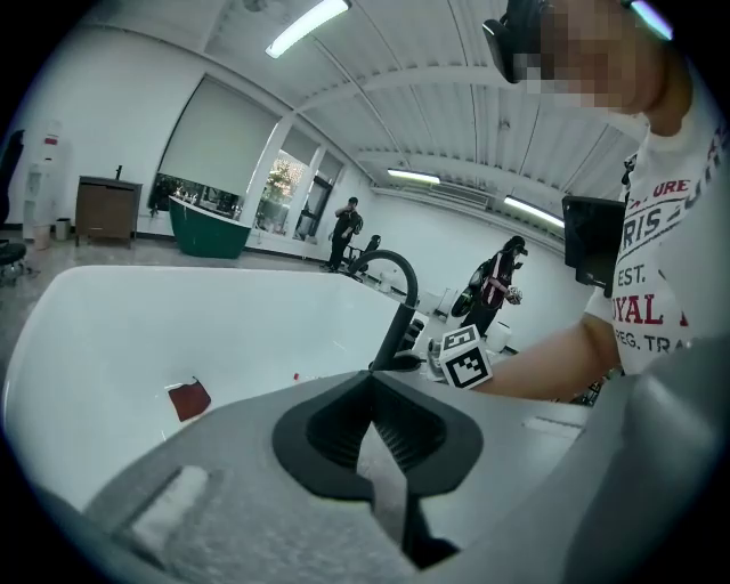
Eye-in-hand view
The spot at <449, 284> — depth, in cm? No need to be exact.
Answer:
389 centimetres
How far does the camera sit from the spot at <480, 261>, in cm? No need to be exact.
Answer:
351 centimetres
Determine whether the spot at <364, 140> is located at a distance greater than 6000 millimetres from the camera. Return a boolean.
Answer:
false
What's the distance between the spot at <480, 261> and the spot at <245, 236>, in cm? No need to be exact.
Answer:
466 centimetres
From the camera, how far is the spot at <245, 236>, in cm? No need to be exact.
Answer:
224 centimetres
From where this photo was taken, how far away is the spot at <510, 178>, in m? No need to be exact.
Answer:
1.95 metres
